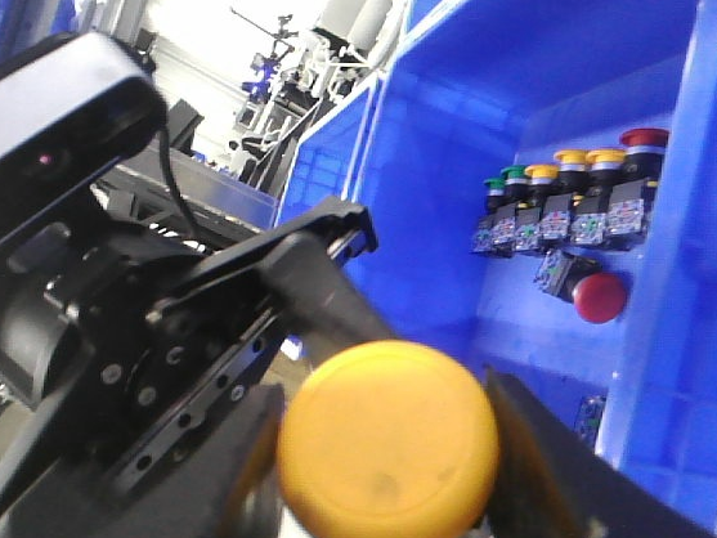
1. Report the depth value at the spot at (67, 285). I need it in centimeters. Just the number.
18.2
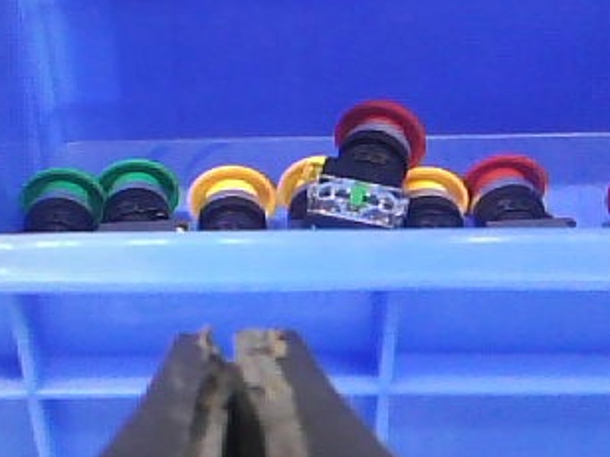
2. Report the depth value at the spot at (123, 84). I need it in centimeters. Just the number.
47.6
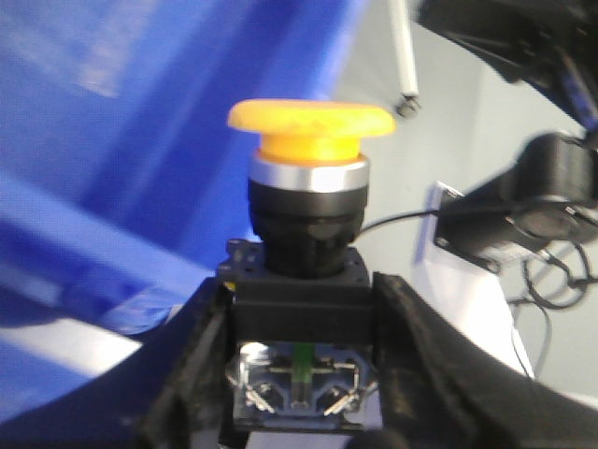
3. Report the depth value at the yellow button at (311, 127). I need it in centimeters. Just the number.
9.4
